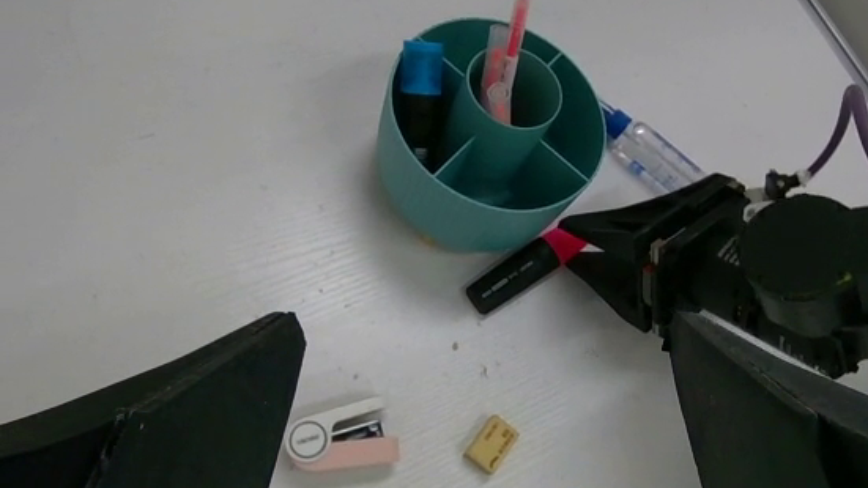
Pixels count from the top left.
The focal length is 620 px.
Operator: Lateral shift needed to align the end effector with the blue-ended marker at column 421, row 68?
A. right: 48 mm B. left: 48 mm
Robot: B
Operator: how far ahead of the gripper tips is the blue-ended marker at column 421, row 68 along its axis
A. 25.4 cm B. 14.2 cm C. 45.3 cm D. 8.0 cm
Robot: A
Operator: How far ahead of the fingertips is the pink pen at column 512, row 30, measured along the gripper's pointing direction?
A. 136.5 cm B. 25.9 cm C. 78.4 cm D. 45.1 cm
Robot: B
